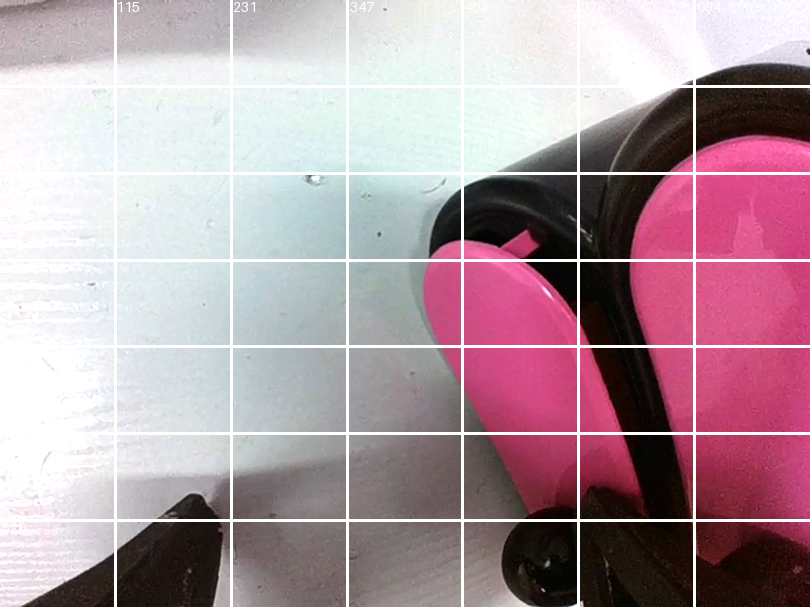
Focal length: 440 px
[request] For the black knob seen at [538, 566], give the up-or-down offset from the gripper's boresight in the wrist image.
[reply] Target offset 15 mm down.
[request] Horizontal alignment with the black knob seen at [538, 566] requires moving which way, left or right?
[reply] The black knob seen at [538, 566]? right.
